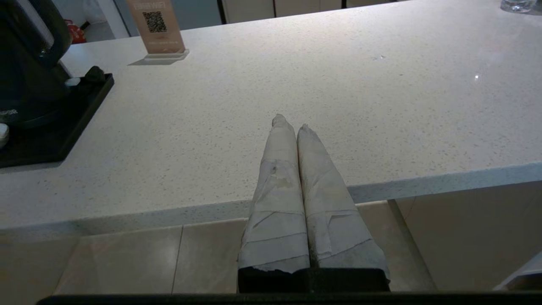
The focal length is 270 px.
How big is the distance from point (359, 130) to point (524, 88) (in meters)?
0.272

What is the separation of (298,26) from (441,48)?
31.8cm

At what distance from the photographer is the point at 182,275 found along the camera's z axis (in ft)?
3.840

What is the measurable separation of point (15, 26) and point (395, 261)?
50.22 inches

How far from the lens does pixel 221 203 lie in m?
0.323

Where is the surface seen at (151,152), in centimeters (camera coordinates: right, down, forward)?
(-17.7, -0.5, 40.0)

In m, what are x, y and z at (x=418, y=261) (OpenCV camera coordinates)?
(0.575, 0.420, 1.092)

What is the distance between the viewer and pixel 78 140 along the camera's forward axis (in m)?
0.441

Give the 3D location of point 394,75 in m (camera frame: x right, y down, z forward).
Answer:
(0.210, -0.138, 0.475)

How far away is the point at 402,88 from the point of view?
446 mm

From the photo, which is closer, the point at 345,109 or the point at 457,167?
the point at 457,167

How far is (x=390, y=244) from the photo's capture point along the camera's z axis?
1.155m

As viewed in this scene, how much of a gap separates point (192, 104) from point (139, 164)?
5.72 inches

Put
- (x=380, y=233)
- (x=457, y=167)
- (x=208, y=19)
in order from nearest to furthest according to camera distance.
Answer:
(x=457, y=167), (x=380, y=233), (x=208, y=19)

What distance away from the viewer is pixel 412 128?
37.8 centimetres

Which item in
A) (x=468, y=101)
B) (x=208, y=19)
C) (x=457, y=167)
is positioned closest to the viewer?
(x=457, y=167)

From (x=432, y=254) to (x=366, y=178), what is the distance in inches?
35.11

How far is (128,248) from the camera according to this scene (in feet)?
4.204

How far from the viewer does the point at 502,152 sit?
1.112ft

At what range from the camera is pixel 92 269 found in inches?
48.22

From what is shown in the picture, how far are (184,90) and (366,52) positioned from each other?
0.359 m

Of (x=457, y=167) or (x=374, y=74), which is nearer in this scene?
(x=457, y=167)

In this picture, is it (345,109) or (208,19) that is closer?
(345,109)
